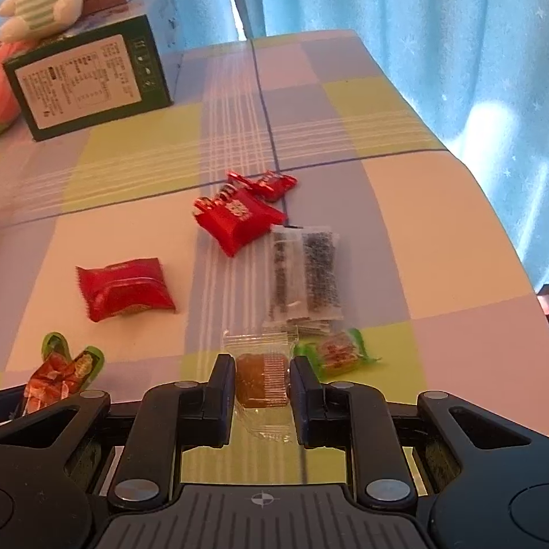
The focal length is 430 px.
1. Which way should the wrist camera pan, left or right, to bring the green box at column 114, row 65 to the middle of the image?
left
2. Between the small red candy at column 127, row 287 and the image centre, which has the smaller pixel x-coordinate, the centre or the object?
the object
